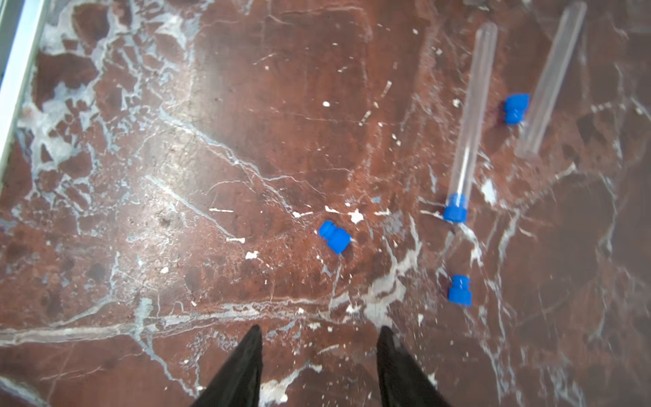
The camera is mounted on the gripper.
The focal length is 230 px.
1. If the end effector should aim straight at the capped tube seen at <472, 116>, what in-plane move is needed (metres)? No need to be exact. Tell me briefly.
Correction is 0.13 meters right and 0.06 meters up.
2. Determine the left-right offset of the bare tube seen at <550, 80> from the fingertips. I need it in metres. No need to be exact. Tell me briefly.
0.22 meters right or so.
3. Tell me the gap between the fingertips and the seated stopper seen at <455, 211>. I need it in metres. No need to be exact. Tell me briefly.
0.14 meters.
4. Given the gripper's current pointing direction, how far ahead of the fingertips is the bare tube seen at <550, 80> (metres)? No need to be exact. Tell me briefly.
0.18 meters or so.
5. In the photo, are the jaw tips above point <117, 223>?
No.
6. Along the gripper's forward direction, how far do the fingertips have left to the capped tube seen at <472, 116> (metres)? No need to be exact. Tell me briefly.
0.15 meters forward.
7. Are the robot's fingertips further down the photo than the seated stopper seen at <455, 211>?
Yes.
